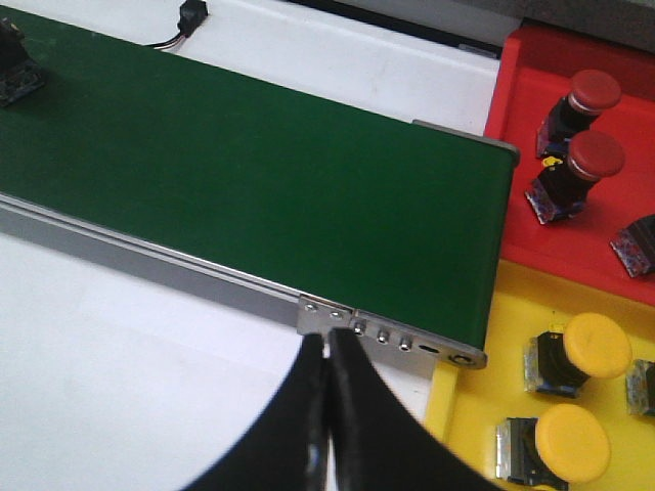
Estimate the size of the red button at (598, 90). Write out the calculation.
Physical size ≈ 3.5 cm
Opposite edges: (572, 90), (620, 90)
Size in the image = 620 − 572 = 48 px
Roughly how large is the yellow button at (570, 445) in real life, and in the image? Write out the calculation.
Physical size ≈ 3.7 cm
Opposite edges: (549, 467), (597, 419)
Size in the image = √((597 − 549)² + (467 − 419)²) = 68 px
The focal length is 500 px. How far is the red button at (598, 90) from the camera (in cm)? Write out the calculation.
Distance = focal length × physical size ÷ size in the image = 500 × 3.5 ÷ 48 = 36.5 cm
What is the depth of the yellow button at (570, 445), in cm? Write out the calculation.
Distance = focal length × physical size ÷ size in the image = 500 × 3.7 ÷ 68 = 27.2 cm
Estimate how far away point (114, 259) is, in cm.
37.5
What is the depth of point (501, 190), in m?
0.34
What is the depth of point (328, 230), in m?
0.32
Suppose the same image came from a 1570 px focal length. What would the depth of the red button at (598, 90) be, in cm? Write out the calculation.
Distance = focal length × physical size ÷ size in the image = 1570 × 3.5 ÷ 48 = 114.5 cm
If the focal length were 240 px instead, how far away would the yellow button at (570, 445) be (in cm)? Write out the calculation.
Distance = focal length × physical size ÷ size in the image = 240 × 3.7 ÷ 68 = 13.1 cm
